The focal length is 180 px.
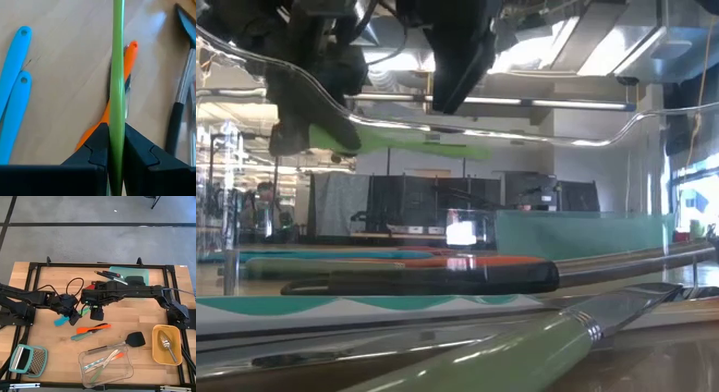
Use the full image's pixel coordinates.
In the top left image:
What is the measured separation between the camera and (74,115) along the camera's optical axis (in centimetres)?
19.8

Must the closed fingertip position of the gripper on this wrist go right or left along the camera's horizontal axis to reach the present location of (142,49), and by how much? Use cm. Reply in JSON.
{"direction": "right", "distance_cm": 5.7}

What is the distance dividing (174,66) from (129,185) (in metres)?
0.26

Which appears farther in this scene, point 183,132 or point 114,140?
point 183,132

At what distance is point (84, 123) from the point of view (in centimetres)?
20.3

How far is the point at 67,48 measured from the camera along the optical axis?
20.5 cm

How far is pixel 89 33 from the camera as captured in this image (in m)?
0.22

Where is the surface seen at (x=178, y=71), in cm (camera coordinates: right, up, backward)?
(13.3, 4.4, -29.3)

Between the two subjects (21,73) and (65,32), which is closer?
(21,73)

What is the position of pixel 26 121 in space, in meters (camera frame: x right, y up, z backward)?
(-0.071, -0.023, -0.174)

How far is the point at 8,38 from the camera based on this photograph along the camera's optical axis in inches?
6.90

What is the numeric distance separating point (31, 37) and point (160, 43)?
0.647ft

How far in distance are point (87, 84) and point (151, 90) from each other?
102 mm

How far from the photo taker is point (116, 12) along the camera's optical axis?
101mm

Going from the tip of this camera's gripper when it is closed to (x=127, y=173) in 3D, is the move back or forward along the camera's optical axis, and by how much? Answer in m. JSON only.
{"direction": "back", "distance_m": 0.031}

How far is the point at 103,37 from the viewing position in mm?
231

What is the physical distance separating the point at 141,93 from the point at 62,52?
0.12 meters

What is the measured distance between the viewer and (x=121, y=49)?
0.09m

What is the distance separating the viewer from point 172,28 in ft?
0.99

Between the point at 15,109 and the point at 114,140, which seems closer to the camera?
the point at 114,140

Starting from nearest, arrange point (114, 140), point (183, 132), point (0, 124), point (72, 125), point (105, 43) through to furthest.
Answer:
point (114, 140)
point (0, 124)
point (72, 125)
point (105, 43)
point (183, 132)

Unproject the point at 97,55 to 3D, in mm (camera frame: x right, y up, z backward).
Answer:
(0, 54, -223)

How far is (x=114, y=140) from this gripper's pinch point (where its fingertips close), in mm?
30

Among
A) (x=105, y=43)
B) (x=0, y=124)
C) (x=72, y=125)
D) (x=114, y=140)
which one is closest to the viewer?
(x=114, y=140)

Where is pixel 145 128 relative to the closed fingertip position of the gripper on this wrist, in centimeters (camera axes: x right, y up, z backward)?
(5.6, -2.2, -13.5)

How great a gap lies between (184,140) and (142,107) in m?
0.10

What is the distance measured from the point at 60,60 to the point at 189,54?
225mm
